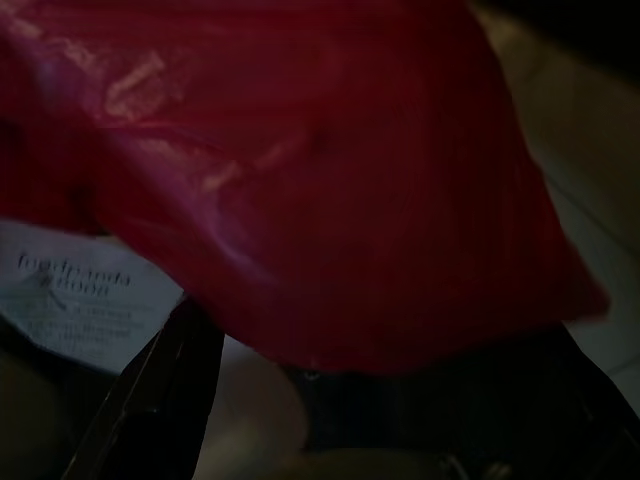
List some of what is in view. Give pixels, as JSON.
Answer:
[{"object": "crumpled red plastic bag", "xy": [329, 190]}, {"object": "white printed label", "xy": [75, 295]}]

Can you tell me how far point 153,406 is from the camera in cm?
7.1

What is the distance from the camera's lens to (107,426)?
0.215 ft

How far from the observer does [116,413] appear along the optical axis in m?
0.066

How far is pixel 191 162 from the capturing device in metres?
0.068

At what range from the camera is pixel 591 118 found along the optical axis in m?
0.861

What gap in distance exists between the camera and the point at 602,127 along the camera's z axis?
2.831ft

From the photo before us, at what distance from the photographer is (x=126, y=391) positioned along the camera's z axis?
0.224 ft

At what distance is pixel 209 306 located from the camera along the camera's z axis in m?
0.077
